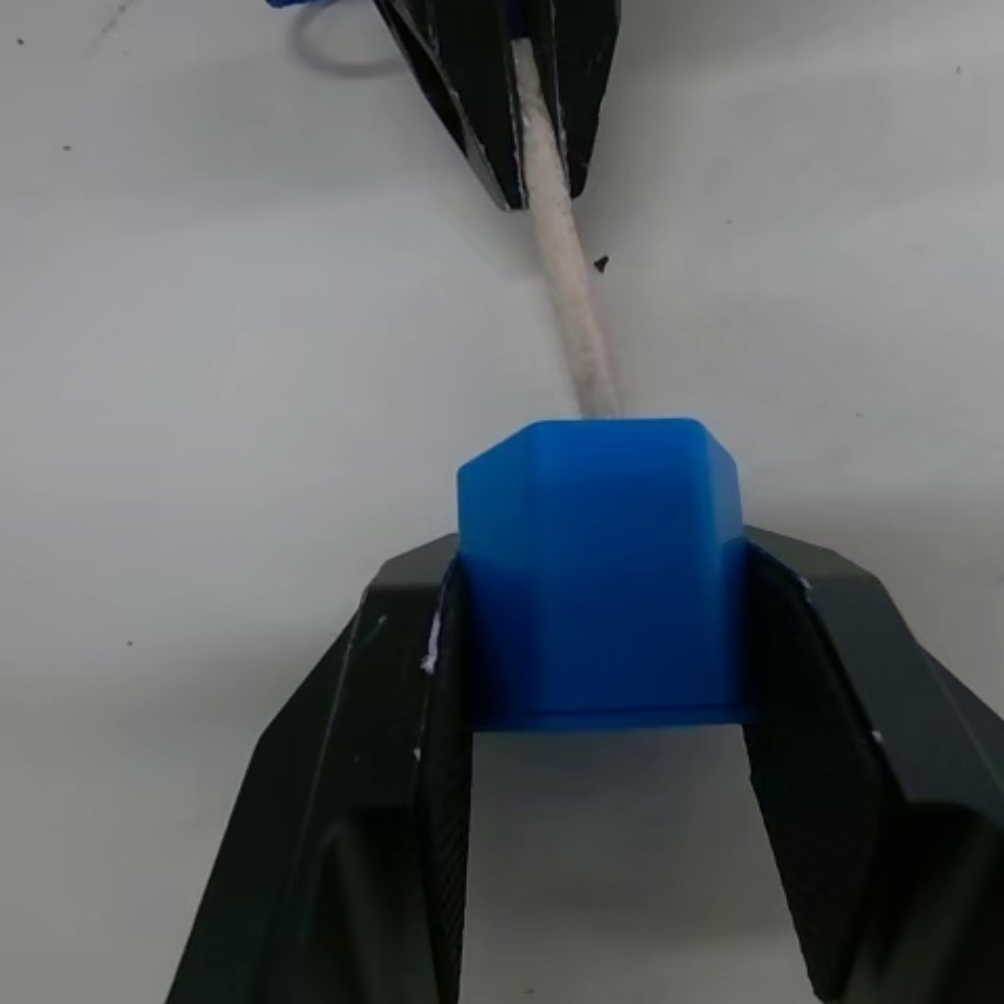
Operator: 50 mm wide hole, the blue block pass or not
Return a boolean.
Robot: True
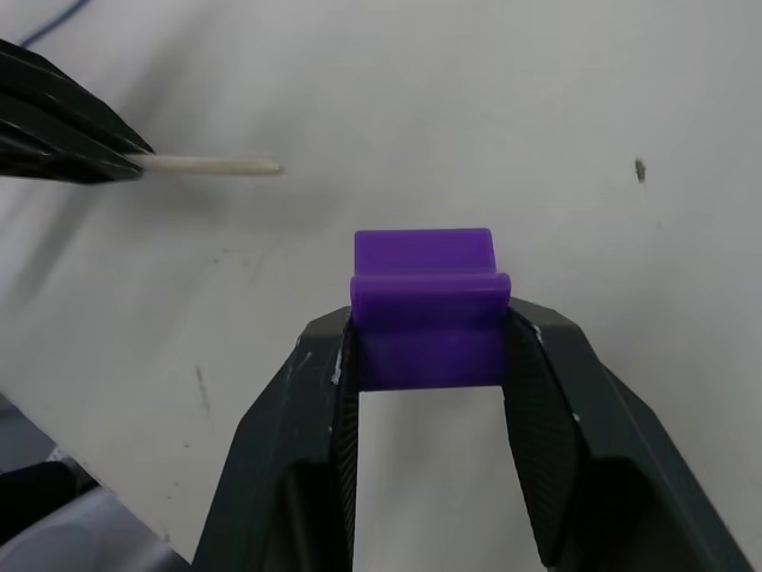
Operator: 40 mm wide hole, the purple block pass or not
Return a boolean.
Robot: True
